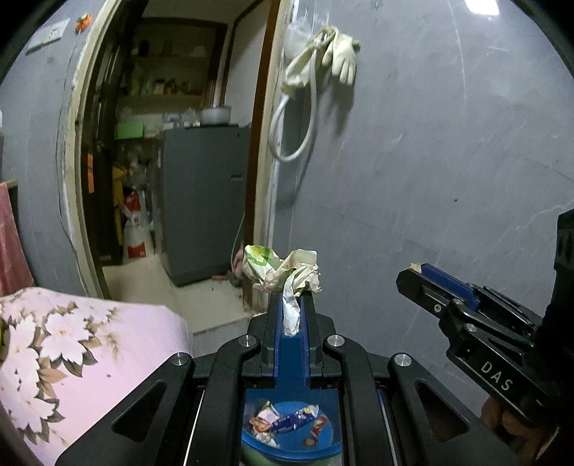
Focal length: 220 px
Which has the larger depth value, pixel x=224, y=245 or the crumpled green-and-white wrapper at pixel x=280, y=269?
pixel x=224, y=245
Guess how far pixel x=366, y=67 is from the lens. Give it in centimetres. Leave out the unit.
50.0
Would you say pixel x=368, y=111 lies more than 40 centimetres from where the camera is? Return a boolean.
True
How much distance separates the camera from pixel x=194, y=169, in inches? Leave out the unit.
37.7
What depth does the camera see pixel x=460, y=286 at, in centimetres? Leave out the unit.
12.1
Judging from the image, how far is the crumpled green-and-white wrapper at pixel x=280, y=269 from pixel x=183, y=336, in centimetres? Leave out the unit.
28.6
